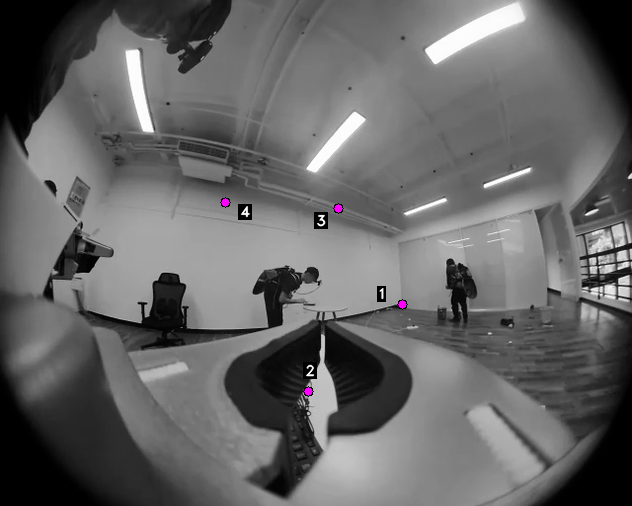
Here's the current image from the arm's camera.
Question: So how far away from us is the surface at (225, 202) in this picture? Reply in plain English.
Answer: Roughly 2.38 m from the viewpoint.

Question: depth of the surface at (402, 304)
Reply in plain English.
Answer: Roughly 4.15 m.

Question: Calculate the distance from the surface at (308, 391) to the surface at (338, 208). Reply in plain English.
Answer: Best guess: 3.11 m.

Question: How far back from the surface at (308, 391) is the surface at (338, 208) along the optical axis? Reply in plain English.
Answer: I'd say 2.79 m.

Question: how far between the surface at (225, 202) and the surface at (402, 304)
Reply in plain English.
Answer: It's about 5.21 m.

